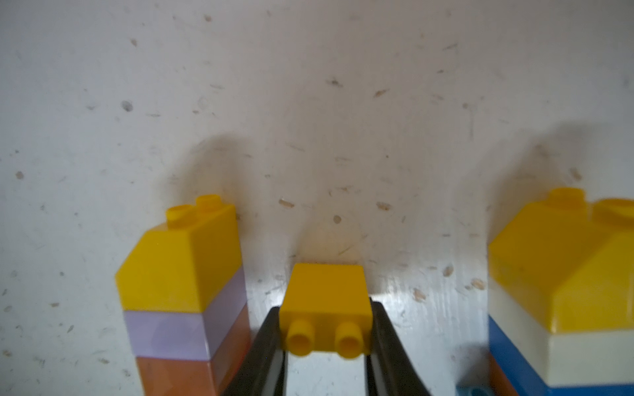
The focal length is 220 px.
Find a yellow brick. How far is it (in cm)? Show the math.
Pixel: (327, 310)
Endpoints: (280, 308), (372, 312)
Span in pixels = sqrt((372 - 280)**2 + (312 - 308)**2) = 92 px
True span ~ 3.1 cm
Depth = focal length * true span / span in pixels = 220 * 3.1 / 92 = 7.4 cm
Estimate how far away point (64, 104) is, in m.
0.10
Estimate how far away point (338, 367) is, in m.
0.12
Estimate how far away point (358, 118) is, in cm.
9.4
